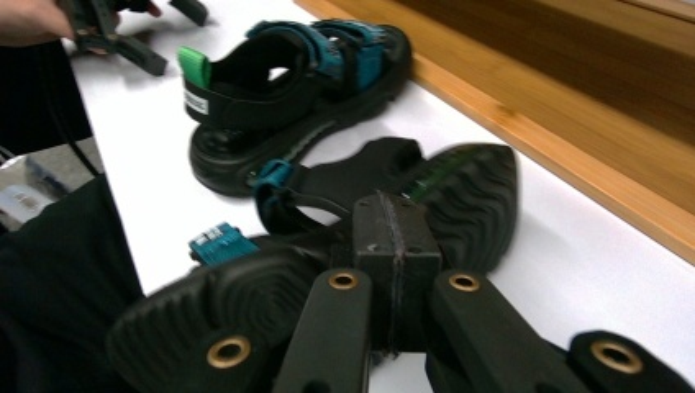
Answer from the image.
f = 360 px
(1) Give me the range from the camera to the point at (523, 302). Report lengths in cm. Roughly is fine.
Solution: In camera coordinates, the point at (523, 302) has a depth of 18 cm.
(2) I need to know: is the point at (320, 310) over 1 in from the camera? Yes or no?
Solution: Yes
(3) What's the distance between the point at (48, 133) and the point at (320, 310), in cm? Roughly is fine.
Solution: Straight-line distance, the point at (48, 133) to the point at (320, 310): 131 cm.
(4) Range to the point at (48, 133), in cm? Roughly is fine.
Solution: The point at (48, 133) sits 102 cm from the camera.
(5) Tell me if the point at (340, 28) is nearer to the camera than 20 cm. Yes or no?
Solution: No
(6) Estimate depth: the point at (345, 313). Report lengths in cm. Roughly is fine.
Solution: The point at (345, 313) appears at a camera distance of 6 cm.
